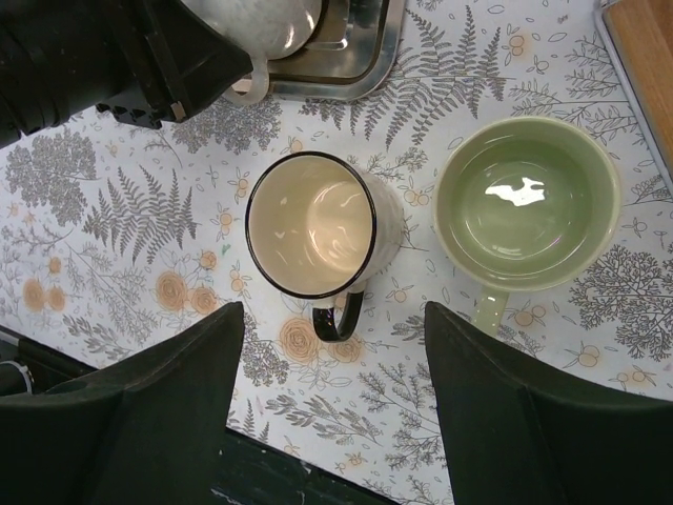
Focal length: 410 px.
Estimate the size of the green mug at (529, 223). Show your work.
Actual span ≈ 8.6 cm
Opposite edges: (469, 139), (569, 279)
Span in pixels = √((569 - 469)² + (279 - 139)²) = 172 px
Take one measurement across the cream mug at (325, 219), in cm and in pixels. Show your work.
Actual span ≈ 8.8 cm
Opposite edges: (285, 293), (354, 167)
Span in pixels = √((354 - 285)² + (293 - 167)²) = 144 px
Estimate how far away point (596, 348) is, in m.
0.27
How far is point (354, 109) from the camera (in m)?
0.32
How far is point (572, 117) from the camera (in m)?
0.27
